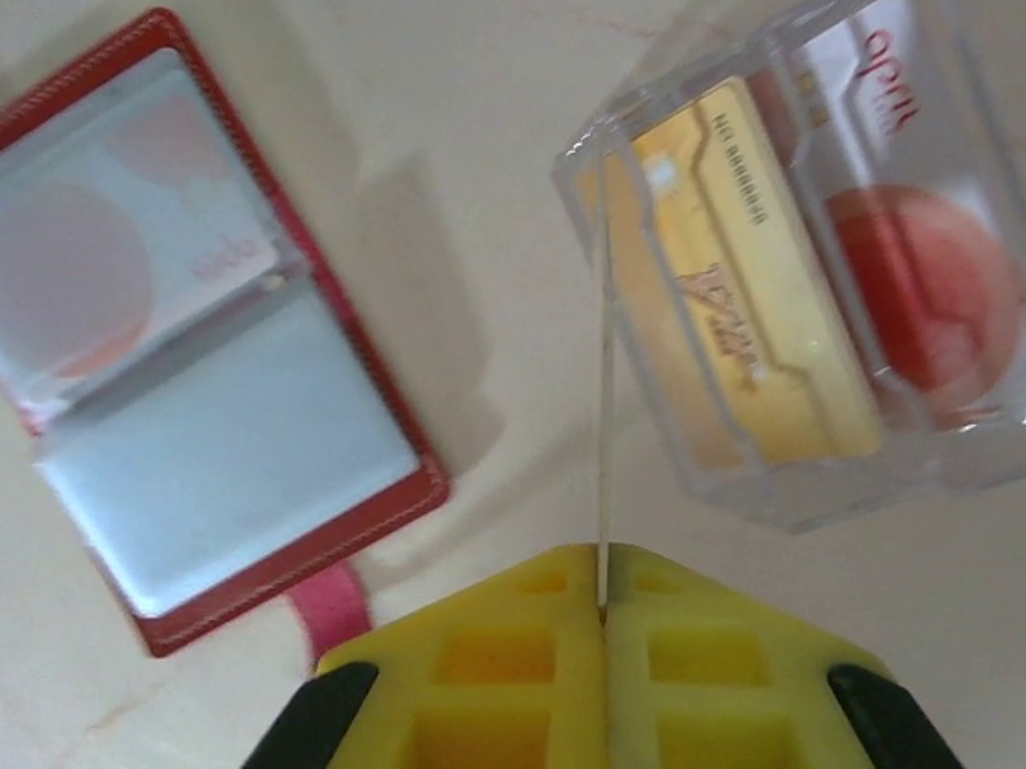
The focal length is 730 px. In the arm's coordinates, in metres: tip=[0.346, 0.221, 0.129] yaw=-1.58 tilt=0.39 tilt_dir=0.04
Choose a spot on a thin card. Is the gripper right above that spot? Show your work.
Thin card: pixel (602, 416)
Where the gripper would land: (607, 412)
Offset right in the picture ~ -0.002 m
Offset up in the picture ~ -0.001 m
Picture right, in the arm's axes = (cos(yaw), sin(yaw)) = (cos(-1.58), sin(-1.58)) = (-0.009, -1.000)
Picture up, in the arm's axes = (-sin(yaw), cos(yaw)) = (1.000, -0.009)
Move = offset right * picture right + offset up * picture up = -0.002 * (-0.009, -1.000) + (-0.001) * (1.000, -0.009) = (-0.001, 0.002) m
New position = tip + move = (0.346, 0.221) + (-0.001, 0.002) = (0.345, 0.223) m
Distance to move = sqrt((-0.001)**2 + 0.002**2) = 0.002 m
Lined up (within 0.02 m)? 0.002 < 0.02, so yes
